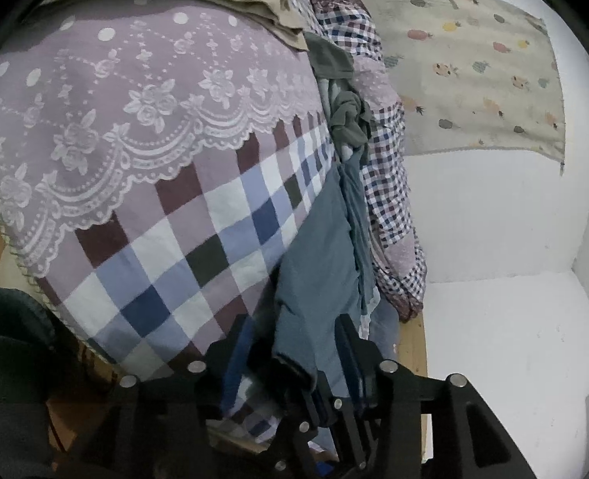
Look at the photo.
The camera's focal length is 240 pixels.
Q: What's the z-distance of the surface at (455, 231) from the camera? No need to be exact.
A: About 146 cm.
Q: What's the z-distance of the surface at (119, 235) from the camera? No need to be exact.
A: About 9 cm.
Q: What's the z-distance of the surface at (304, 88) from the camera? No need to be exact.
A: About 22 cm.
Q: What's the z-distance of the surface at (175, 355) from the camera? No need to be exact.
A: About 12 cm.
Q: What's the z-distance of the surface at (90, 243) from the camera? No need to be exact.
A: About 8 cm.
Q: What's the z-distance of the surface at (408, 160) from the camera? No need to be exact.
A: About 132 cm.
